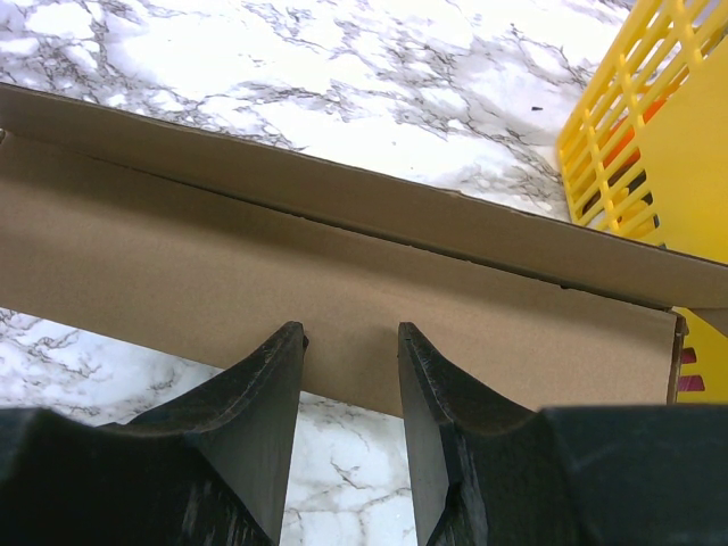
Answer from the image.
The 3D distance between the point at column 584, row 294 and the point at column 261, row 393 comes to 12.4 cm.
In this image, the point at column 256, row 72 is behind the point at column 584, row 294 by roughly 22.9 cm.
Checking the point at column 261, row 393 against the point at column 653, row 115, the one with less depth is the point at column 261, row 393.
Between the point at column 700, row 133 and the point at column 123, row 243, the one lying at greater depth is the point at column 700, row 133.
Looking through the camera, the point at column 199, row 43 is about 39.5 cm away.
